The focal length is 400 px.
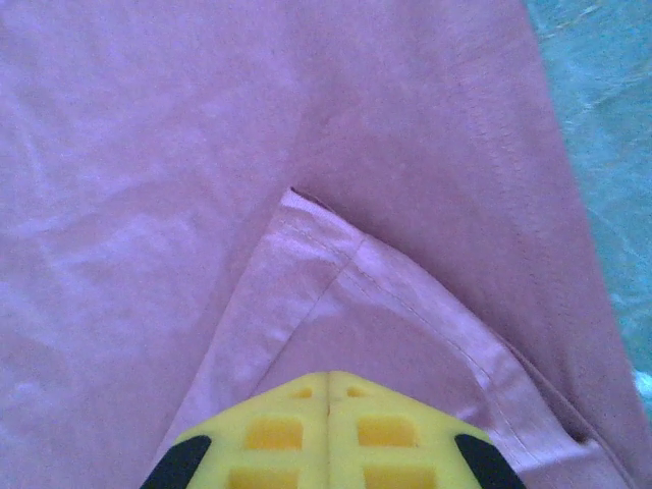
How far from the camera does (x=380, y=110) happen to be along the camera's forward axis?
0.460ft

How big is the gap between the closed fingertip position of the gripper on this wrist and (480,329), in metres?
0.072

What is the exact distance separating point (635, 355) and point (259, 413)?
0.129 metres

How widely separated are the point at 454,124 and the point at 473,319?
68mm

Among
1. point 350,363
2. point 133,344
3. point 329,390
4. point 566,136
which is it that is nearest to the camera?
point 329,390

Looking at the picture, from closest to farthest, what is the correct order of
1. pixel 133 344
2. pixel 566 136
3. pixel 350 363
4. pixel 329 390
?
1. pixel 329 390
2. pixel 566 136
3. pixel 350 363
4. pixel 133 344

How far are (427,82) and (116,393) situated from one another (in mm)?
199

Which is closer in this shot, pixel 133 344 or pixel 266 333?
pixel 266 333

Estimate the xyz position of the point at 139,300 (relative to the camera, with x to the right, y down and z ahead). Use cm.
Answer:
(-8.8, 2.7, 18.2)

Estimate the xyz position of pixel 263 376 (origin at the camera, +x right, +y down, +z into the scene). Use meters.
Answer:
(-0.029, 0.058, 0.170)

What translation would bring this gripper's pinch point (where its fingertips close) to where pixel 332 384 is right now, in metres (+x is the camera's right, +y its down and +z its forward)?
(0.000, -0.006, -0.011)

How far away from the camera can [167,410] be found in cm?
18.7

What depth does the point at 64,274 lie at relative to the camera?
7.56 inches

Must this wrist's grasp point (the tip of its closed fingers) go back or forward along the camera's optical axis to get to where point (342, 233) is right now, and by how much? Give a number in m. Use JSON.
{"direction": "forward", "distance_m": 0.057}

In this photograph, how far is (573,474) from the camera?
14.1cm

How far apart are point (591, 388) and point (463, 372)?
4.2cm

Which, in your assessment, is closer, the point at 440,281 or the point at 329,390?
the point at 329,390

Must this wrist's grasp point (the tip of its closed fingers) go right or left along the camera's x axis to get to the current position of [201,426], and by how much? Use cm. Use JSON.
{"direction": "left", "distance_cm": 2.2}

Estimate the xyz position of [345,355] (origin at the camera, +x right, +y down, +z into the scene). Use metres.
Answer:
(0.006, 0.045, 0.157)

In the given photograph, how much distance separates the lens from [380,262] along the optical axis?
14.8cm

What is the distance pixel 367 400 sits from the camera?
0.246ft

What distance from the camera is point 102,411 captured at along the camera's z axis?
19.9 centimetres

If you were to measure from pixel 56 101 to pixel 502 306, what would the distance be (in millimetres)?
206

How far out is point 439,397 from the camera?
150 millimetres

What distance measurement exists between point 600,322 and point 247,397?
0.459 feet

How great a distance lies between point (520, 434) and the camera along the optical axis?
0.144m

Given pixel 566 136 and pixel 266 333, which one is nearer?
pixel 566 136
